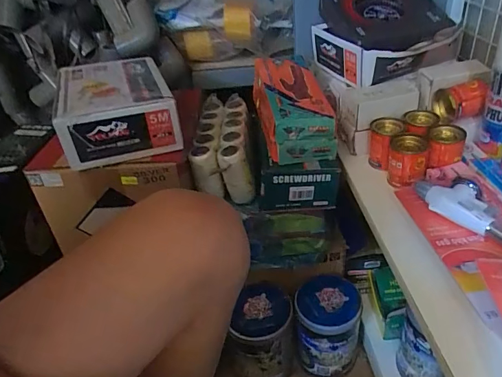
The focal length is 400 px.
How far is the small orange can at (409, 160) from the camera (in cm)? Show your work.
Edges: (406, 133), (406, 186)
True span ≈ 8.0 cm
Span in the image = 186 − 133 = 53 px
Distance = focal length × true span ÷ span in the image = 400 × 8.0 ÷ 53 = 60.4 cm
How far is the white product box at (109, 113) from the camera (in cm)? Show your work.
Edges: (51, 122), (174, 98)
True span ≈ 19.5 cm
Span in the image = √((174 − 51)² + (122 − 98)²) = 125 px
Distance = focal length × true span ÷ span in the image = 400 × 19.5 ÷ 125 = 62.4 cm
